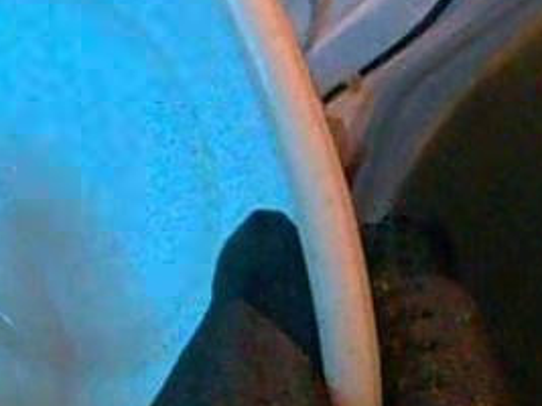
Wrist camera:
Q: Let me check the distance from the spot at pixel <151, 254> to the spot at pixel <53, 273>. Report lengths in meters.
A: 0.025
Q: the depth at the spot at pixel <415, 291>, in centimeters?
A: 7.2
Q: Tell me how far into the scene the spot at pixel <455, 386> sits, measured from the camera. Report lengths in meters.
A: 0.064
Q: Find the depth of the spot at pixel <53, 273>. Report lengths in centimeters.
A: 14.1
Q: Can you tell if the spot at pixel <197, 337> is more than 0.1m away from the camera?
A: no
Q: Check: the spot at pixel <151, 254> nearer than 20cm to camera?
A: yes
